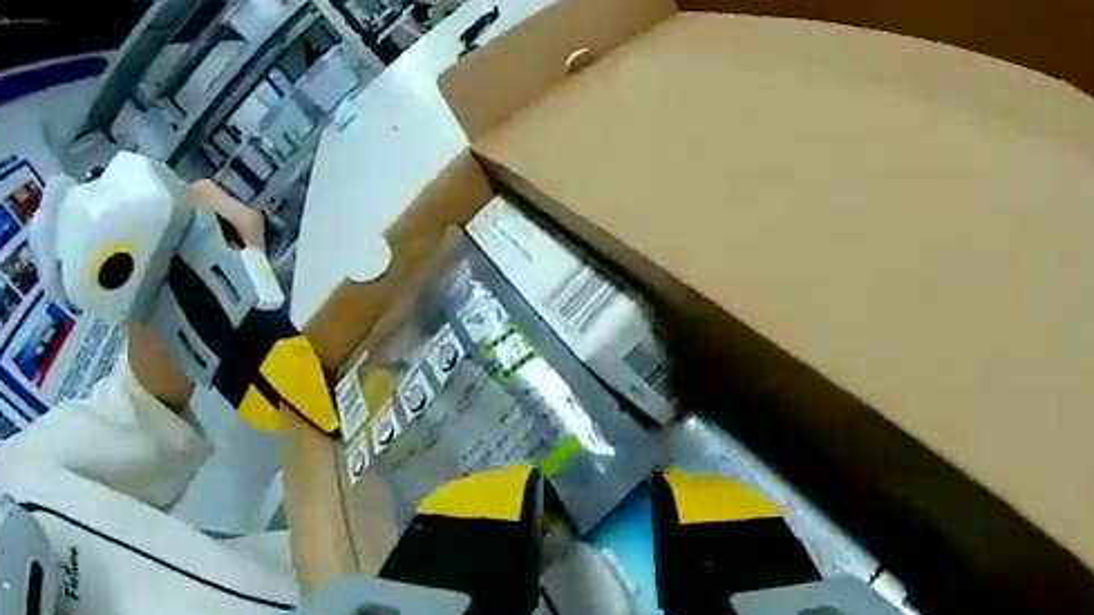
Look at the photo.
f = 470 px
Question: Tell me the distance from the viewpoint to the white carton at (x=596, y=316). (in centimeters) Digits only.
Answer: 14.3

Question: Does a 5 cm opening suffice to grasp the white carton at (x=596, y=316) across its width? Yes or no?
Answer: Yes.

